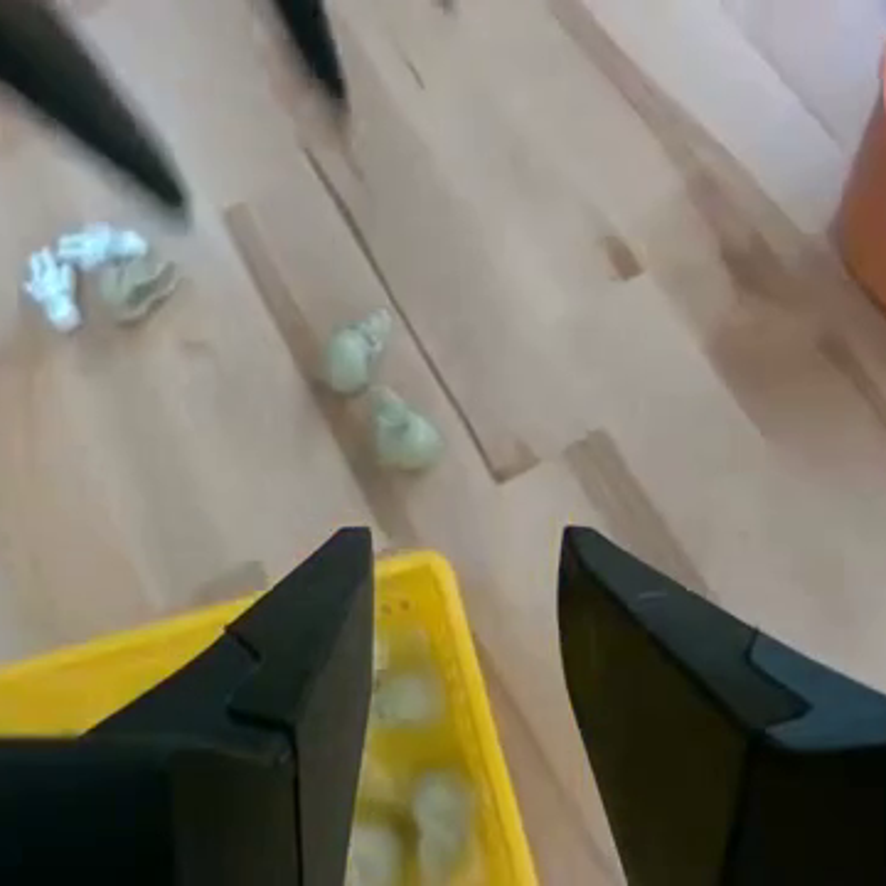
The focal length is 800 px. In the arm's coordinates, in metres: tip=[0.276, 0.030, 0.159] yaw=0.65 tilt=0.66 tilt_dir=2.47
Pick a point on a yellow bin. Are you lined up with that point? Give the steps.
Yellow bin: at (52, 692)
Spot straight below the gripper: (535, 627)
Error right in the image ≈ -0.144 m
Error up in the image ≈ -0.021 m
Image right, in the arm's axes = (cos(yaw), sin(yaw)) = (cos(0.65), sin(0.65)) = (0.796, 0.605)
Image up, in the arm's axes = (-sin(yaw), cos(yaw)) = (-0.605, 0.796)
Move = error right · image right + error up · image up = -0.144 · (0.796, 0.605) + (-0.021) · (-0.605, 0.796) = (-0.102, -0.104) m
New position = tip + move = (0.276, 0.030) + (-0.102, -0.104) = (0.174, -0.074) m
Distance to move = √((-0.102)² + (-0.104)²) = 0.146 m
Lined up (within 0.02 m)? 0.146 ≥ 0.02, so no
